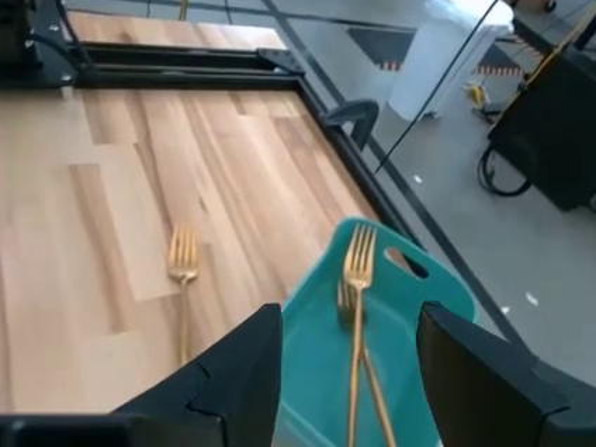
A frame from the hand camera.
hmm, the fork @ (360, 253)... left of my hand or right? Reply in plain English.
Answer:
Right, that's it.
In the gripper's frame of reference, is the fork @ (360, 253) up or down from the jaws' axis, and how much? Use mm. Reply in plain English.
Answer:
It's 104mm down in the gripper's frame.
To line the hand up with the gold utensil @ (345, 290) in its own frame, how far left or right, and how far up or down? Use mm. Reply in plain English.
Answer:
It's 21mm to the right and 144mm down.
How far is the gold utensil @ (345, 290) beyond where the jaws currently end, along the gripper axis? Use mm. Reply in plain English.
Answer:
Around 303mm to go.
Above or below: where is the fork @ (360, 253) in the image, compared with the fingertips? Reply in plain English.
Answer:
In the image, the fork @ (360, 253) is above the fingertips.
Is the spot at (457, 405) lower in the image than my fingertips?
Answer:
Yes.
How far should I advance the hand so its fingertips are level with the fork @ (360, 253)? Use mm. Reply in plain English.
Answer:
Looks like 300mm.
